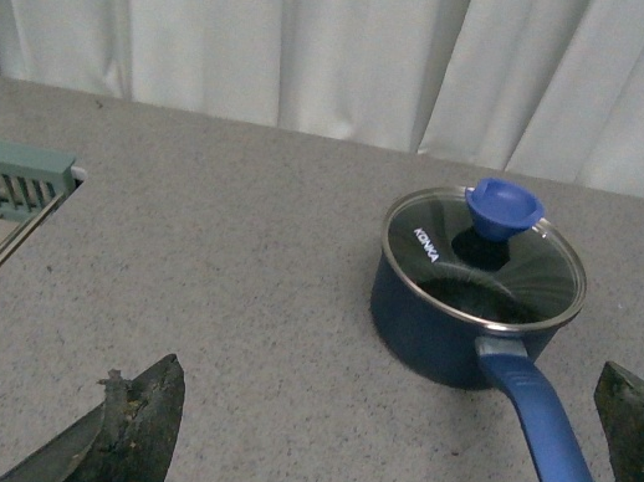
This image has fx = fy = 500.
<question>Quick one: down or up in the image to get the gripper clear of the handle?</question>
<answer>up</answer>
<question>Should the pot at pixel (473, 309) be moved right or left so that it lands in the horizontal middle of the photo?</question>
<answer>left</answer>
<question>Would the fingertips move past the pot at pixel (473, 309) with the gripper advancing 10 cm?</question>
<answer>no</answer>
<question>Can you tell me which way the gripper should slide sideways to avoid the handle?</question>
<answer>left</answer>
<question>Would the fingertips undershoot the level of the handle were the gripper moved 22 cm forward along its axis?</question>
<answer>no</answer>
<question>If someone slid the pot at pixel (473, 309) over to the handle, would it travel up or down in the frame?</question>
<answer>down</answer>
